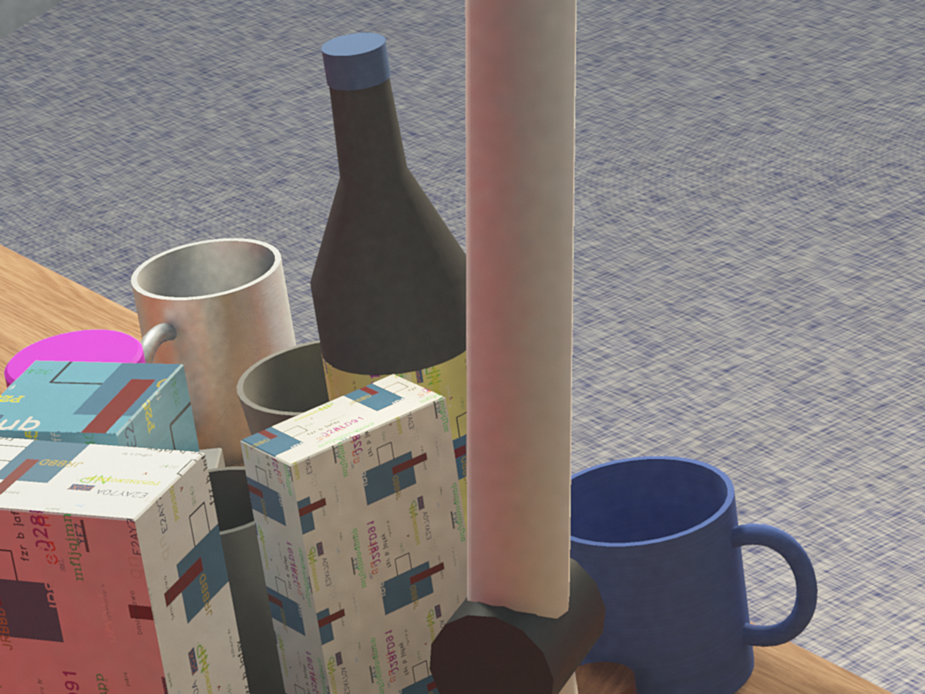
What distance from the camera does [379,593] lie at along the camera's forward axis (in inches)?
63.72

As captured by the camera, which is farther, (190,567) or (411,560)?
(411,560)

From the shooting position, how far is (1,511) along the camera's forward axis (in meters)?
1.441

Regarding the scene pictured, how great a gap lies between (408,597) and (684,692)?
0.135m

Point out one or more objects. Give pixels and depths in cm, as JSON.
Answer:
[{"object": "mug", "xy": [214, 325], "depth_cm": 192.4}]

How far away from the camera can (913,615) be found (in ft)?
11.308

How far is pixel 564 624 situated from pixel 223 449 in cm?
52.8

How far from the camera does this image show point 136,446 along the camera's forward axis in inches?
59.94

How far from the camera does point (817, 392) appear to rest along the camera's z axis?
3.932 m

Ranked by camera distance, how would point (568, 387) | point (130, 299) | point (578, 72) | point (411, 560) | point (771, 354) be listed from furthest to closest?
point (578, 72)
point (130, 299)
point (771, 354)
point (411, 560)
point (568, 387)

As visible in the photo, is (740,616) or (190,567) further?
(740,616)

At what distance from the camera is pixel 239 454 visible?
1.956 metres

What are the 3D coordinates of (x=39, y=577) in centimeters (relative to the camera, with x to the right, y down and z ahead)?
(-17.2, 9.3, 144.8)

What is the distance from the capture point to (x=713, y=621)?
64.37 inches

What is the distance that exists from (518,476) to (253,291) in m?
0.531

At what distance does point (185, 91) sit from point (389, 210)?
11.534 ft

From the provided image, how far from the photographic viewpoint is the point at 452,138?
4814 millimetres

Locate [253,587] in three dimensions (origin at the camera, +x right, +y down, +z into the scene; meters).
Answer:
(-0.097, 0.112, 1.657)
